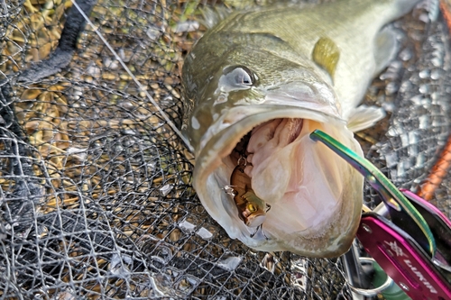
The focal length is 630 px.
Operator: What depth would a depth sensor at the camera report for the fishing lure, in centimeters? No need to be exact.
Robot: 33 cm
Operator: Of the two, point (285, 131) and point (173, 65), which one is farther back?
Robot: point (173, 65)
Operator: Point (211, 237) is how far from the camera, in centimeters? No need to be exact.
Robot: 37 cm
Operator: What's the straight distance from point (173, 65) over to the fishing lure at pixel (246, 198), in centimeters? No need to be exact.
Robot: 17 cm
Operator: I'd like the distance from the camera to point (98, 240). I need it in centimeters. No need to be exact.
Robot: 34 cm
Operator: how far is point (211, 237) from point (98, 240) in real life
I need it in centimeters. No need to be exact.
Robot: 7 cm
